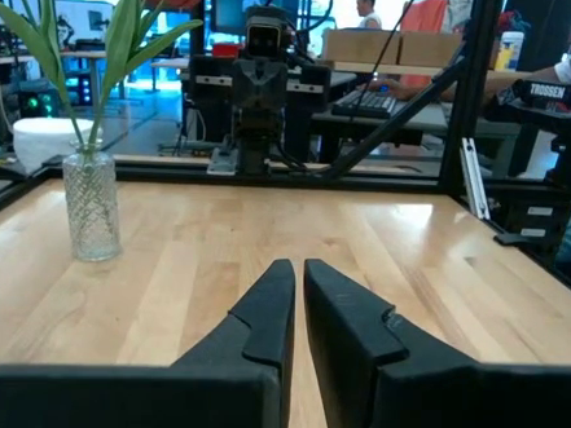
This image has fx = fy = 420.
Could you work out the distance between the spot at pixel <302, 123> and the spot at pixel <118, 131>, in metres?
3.122 m.
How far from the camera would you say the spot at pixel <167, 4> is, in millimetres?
341 mm.
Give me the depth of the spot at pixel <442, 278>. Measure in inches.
19.5 in.
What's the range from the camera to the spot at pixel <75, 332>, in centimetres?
35.0 cm.
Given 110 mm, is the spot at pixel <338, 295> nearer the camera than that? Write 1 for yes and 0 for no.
1
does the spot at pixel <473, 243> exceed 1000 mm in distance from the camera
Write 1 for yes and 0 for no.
0
